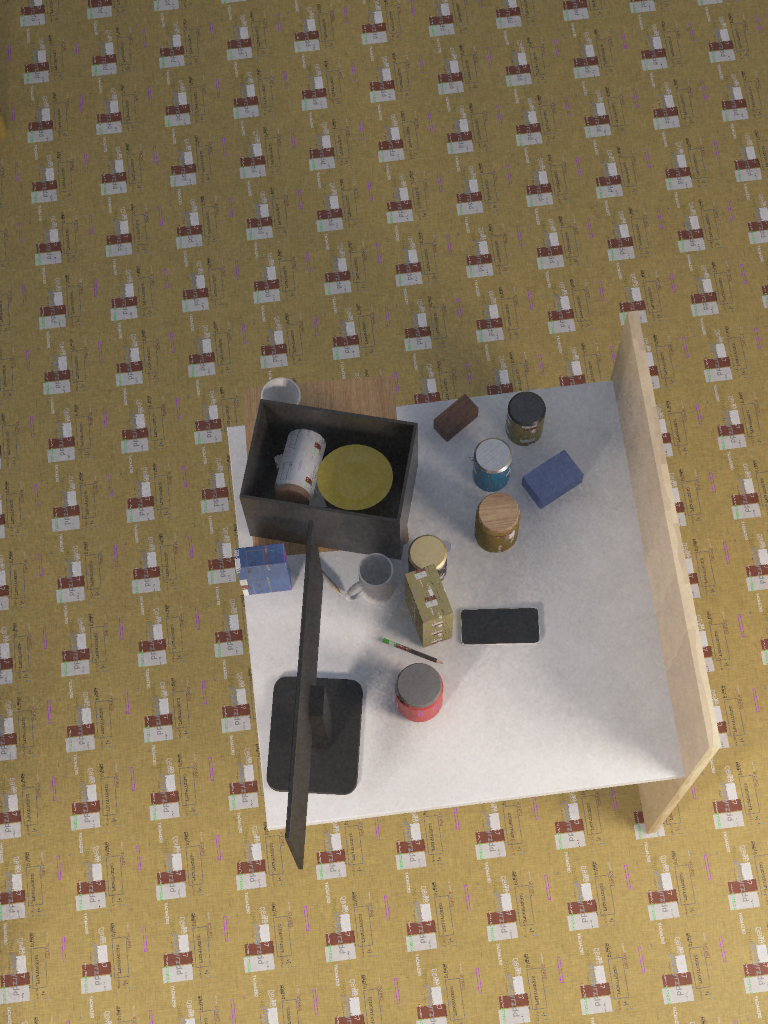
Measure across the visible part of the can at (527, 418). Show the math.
Real size ≈ 7.1 cm
Opposite edges: (507, 415), (543, 421)
Size in pixels = sqrt((543 - 507)^2 + (421 - 415)^2) = 36 px
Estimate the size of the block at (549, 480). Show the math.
Real size ≈ 10.9 cm
Opposite edges: (529, 494), (575, 464)
Size in pixels = sqrt((575 - 529)^2 + (494 - 464)^2) = 55 px
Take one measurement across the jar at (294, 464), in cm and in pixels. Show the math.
Real size ≈ 7.0 cm
Opposite edges: (281, 461), (317, 470)
Size in pixels = sqrt((317 - 281)^2 + (470 - 461)^2) = 37 px
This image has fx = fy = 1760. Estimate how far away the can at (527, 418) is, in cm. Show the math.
Distance = focal length * real size / size in pixels = 1760 * 7.1 / 36 = 347.1 cm
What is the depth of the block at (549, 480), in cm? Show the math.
Distance = focal length * real size / size in pixels = 1760 * 10.9 / 55 = 348.8 cm
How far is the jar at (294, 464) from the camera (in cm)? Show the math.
Distance = focal length * real size / size in pixels = 1760 * 7.0 / 37 = 333.0 cm
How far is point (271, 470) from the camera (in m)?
3.503
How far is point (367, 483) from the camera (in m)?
3.351
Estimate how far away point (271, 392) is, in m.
3.511
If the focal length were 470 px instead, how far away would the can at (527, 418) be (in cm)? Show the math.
Distance = focal length * real size / size in pixels = 470 * 7.1 / 36 = 92.7 cm
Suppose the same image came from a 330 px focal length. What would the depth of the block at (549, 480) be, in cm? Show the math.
Distance = focal length * real size / size in pixels = 330 * 10.9 / 55 = 65.4 cm
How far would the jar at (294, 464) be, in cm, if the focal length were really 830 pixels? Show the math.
Distance = focal length * real size / size in pixels = 830 * 7.0 / 37 = 157.0 cm
